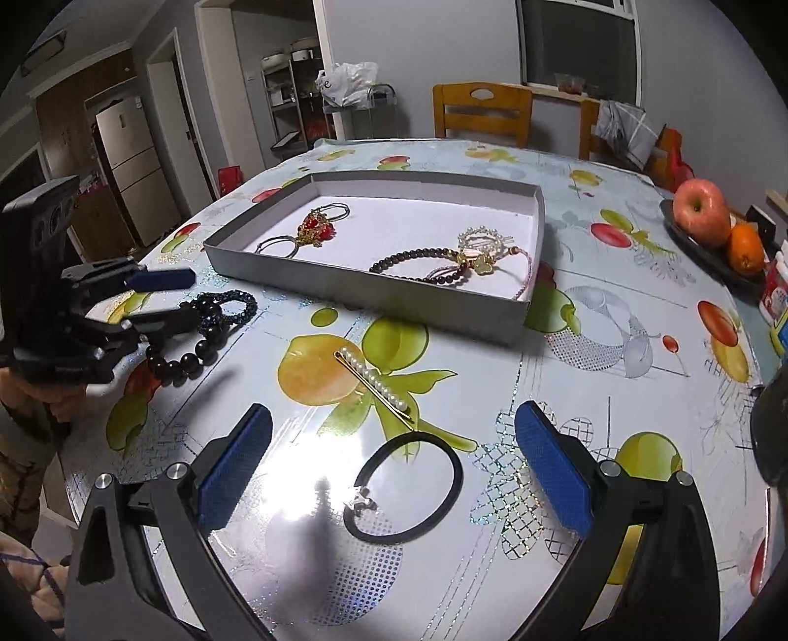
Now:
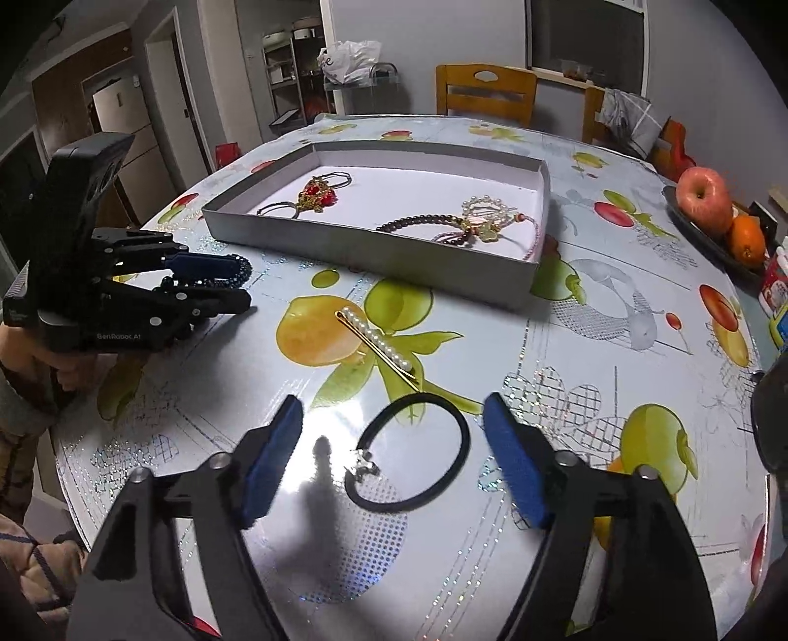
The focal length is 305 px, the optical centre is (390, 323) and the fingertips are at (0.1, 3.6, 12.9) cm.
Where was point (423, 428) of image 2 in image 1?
[418, 465]
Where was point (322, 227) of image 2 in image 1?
[319, 267]
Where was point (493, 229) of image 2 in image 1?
[488, 261]
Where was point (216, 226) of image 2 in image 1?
[217, 260]
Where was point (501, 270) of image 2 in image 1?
[494, 307]
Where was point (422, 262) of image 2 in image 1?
[417, 302]
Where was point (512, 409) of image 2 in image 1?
[505, 445]
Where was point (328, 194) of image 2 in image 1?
[327, 227]
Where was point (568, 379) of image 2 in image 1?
[561, 413]
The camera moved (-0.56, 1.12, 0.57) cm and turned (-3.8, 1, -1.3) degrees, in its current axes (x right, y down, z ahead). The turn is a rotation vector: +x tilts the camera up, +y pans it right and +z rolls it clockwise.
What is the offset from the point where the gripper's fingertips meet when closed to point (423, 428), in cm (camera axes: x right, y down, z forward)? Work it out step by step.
Match in image 1: (418, 465)
Lens distortion: small
With the camera's turn undone = (418, 465) rotated by (3.8, -1, 1.3) degrees = (409, 441)
Parallax in x = 409 - 423 = -14 px
Pixels from centre = 409 - 390 = 19 px
Depth = (focal length * move right - pixels from centre * move ahead) / parallax = (305 * (-0.56) - 19 * 0.57) / (-14) = (-170.8 - 10.83) / (-14) = -181.63 / (-14) = 13.0 cm
Right of the camera ~ 1.5 cm
Down from the camera ~ 4.7 cm
Offset = (right, down, depth) - fingertips = (1.5, 4.7, 13.0) - (0.1, 3.6, 12.9) = (1.4, 1.1, 0.1) cm
Between the fingers? maybe
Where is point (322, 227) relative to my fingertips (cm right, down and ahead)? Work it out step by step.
Match in image 1: (319, 267)
Lens distortion: too large to triangulate
Depth ~ 18.5 cm
Right of the camera ~ -4.4 cm
Down from the camera ~ -6.2 cm
Offset = (right, down, depth) - fingertips = (-4.4, -6.2, 18.5) - (0.1, 3.6, 12.9) = (-4.5, -9.8, 5.6) cm
Between the fingers? no
